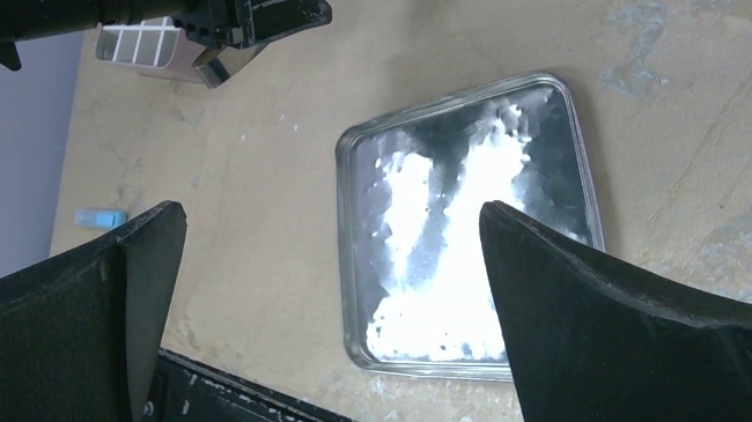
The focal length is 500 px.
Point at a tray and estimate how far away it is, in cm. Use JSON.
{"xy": [481, 146], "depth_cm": 34.4}
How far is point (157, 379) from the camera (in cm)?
52.6
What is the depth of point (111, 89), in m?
0.70
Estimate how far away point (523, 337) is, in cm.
11.6
